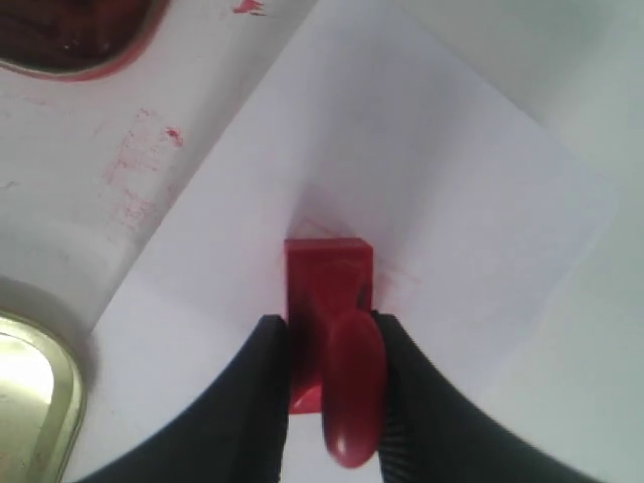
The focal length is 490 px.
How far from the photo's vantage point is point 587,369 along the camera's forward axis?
0.642ft

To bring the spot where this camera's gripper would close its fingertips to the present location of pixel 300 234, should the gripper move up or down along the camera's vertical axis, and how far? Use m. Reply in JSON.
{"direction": "up", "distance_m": 0.027}

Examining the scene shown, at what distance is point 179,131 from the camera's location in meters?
0.15

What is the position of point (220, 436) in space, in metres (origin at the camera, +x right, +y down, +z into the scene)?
(-0.014, 0.030, 0.069)

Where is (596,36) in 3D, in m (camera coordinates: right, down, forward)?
(0.098, -0.065, 0.178)

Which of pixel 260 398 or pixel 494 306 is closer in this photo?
pixel 260 398

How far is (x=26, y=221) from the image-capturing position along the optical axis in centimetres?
14.4

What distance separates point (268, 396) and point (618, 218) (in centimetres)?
16.6

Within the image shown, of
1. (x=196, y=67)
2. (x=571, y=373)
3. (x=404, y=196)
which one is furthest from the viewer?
(x=571, y=373)

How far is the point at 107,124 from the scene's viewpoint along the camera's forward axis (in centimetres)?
14.5

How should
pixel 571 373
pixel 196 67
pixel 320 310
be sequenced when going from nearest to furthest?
pixel 320 310, pixel 196 67, pixel 571 373

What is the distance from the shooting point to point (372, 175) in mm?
166

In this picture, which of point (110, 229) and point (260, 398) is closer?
point (260, 398)

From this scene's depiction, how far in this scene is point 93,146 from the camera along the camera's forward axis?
0.14m

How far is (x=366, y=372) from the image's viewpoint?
8.9 centimetres

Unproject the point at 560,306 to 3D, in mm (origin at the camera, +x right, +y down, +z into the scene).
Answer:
(91, 33, 189)

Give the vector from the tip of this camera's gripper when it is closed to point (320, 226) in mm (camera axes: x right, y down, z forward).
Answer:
(-2, -29, 45)

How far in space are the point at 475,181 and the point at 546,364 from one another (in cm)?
7.8

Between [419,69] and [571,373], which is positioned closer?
[419,69]

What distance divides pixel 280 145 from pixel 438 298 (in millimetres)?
78

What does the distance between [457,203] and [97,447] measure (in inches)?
5.60

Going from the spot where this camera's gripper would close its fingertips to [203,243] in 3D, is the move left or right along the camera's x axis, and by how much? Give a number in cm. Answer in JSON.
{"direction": "left", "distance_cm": 3.9}

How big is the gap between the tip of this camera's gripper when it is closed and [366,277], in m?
0.02

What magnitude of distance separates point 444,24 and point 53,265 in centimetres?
14.4

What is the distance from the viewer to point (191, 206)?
0.506 feet

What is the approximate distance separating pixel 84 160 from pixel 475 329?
14.3 cm

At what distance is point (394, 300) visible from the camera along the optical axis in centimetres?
17.4
